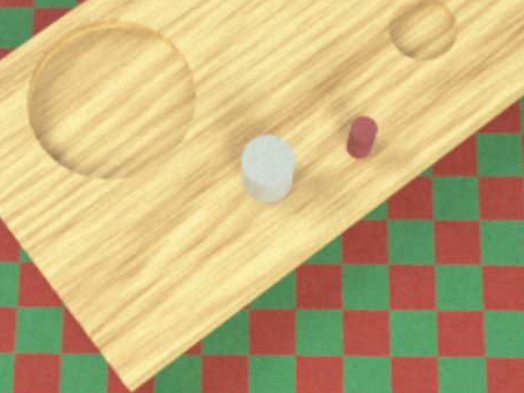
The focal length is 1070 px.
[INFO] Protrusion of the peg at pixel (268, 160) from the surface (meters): 0.015 m
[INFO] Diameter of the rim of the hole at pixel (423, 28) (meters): 0.020 m
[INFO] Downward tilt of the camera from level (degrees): 73°
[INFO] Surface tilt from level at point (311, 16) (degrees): 0°
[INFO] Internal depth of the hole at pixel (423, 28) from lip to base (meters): 0.004 m
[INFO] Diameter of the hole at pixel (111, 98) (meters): 0.048 m
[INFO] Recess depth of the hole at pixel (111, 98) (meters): 0.005 m
